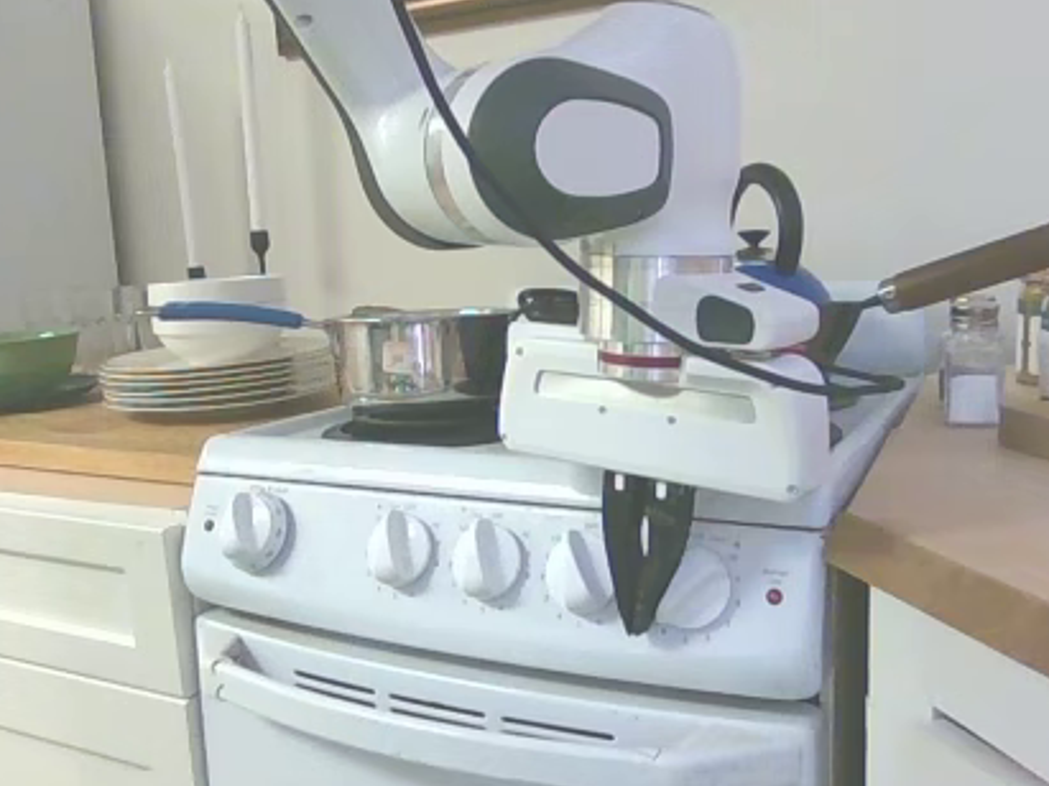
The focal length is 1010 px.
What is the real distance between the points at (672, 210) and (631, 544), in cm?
19.5
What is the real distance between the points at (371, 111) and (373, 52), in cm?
3.1
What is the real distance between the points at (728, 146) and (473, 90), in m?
0.143
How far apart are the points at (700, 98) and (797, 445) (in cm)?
18.3
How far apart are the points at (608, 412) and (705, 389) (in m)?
0.062
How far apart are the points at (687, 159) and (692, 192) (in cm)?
1.7
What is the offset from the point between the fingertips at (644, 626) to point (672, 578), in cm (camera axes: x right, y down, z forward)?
1.5, -3.0, -0.8
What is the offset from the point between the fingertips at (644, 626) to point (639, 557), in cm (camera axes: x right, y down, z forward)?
-0.5, -4.4, -1.6
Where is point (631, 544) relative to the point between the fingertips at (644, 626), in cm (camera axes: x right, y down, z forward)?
-0.9, -5.1, -1.4
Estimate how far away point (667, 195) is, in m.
0.505
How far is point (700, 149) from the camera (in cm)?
51.9
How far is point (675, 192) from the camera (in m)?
0.519
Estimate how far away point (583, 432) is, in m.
0.589
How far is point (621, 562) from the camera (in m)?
0.590
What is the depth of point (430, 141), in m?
0.501
